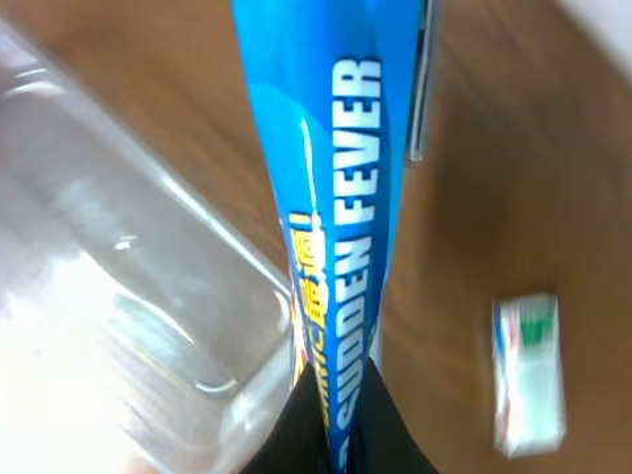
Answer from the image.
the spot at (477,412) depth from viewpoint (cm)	37.6
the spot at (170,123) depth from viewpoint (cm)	35.2
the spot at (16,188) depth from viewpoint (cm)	34.2
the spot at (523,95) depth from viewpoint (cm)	38.1
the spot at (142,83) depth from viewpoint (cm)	35.0
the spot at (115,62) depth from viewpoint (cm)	34.8
